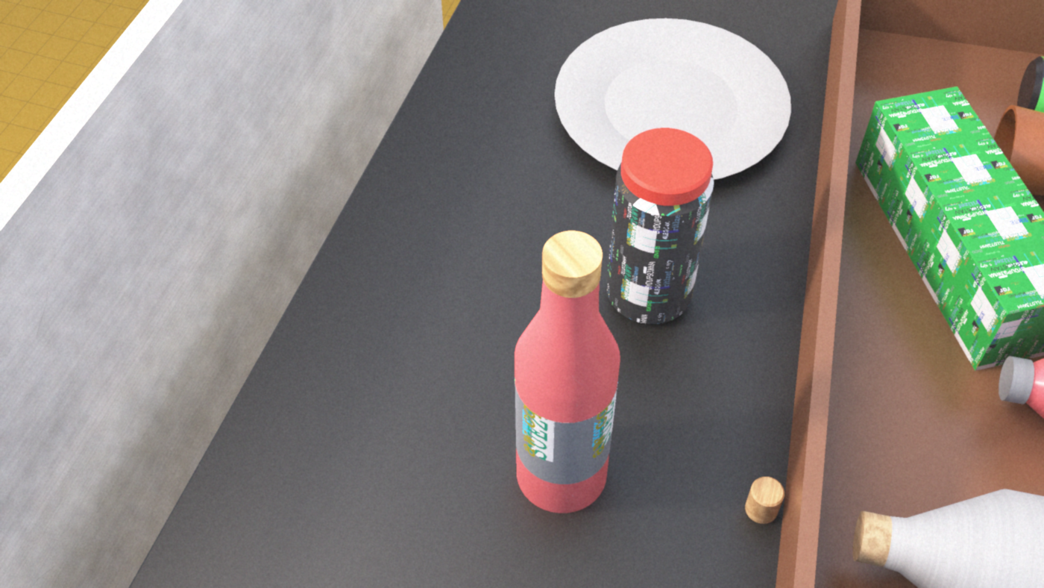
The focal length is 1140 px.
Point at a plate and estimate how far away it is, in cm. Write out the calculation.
Position in the image: (673, 91)
Opposite edges: (555, 85), (791, 107)
Size in the image = √((791 - 555)² + (107 - 85)²) = 237 px
Real size ≈ 19.6 cm
Distance = focal length · real size / size in the image = 1140 · 19.6 / 237 = 94.3 cm
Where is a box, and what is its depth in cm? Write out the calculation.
Position in the image: (960, 221)
Opposite edges: (910, 256), (1027, 189)
Size in the image = √((1027 - 910)² + (256 - 189)²) = 135 px
Real size ≈ 9.3 cm
Distance = focal length · real size / size in the image = 1140 · 9.3 / 135 = 78.5 cm
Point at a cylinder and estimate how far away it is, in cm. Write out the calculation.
Position in the image: (764, 500)
Opposite edges: (757, 521), (772, 477)
Size in the image = √((772 - 757)² + (521 - 477)²) = 46 px
Real size ≈ 3.0 cm
Distance = focal length · real size / size in the image = 1140 · 3.0 / 46 = 74.3 cm
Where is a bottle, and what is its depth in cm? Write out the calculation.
Position in the image: (566, 382)
Opposite edges: (515, 371), (618, 371)
Size in the image = 618 - 515 = 103 px
Real size ≈ 5.7 cm
Distance = focal length · real size / size in the image = 1140 · 5.7 / 103 = 63.1 cm
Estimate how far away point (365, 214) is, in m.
0.896
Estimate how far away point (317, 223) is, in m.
1.075
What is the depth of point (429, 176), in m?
0.920
